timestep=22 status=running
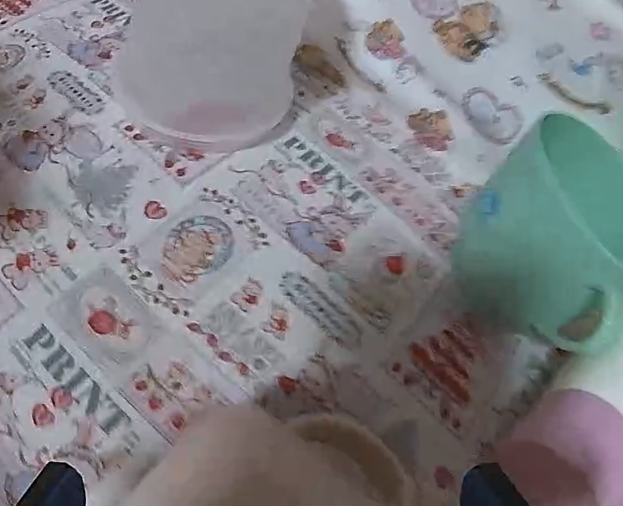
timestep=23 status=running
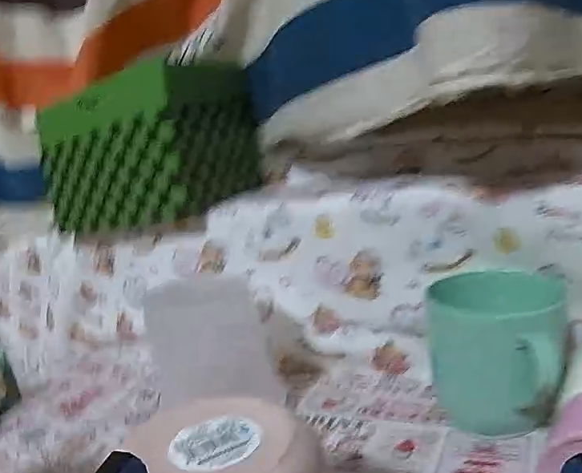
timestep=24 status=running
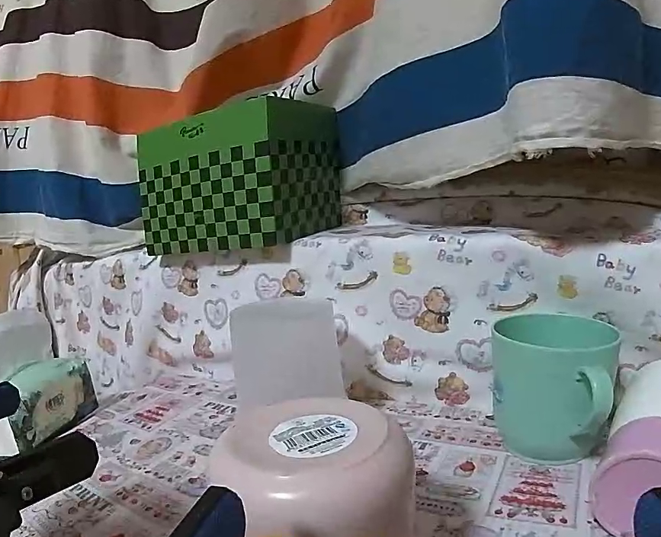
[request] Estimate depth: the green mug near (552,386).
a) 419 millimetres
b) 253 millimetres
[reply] b) 253 millimetres
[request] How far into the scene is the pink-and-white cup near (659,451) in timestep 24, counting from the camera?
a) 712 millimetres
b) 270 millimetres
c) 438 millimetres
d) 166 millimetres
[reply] d) 166 millimetres
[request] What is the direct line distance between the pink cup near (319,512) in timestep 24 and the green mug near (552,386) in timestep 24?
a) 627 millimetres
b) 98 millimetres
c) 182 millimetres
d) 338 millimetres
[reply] c) 182 millimetres
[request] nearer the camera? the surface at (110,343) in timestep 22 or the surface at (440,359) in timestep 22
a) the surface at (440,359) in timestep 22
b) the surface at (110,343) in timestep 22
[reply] b) the surface at (110,343) in timestep 22
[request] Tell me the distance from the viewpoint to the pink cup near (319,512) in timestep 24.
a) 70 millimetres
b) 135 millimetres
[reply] b) 135 millimetres
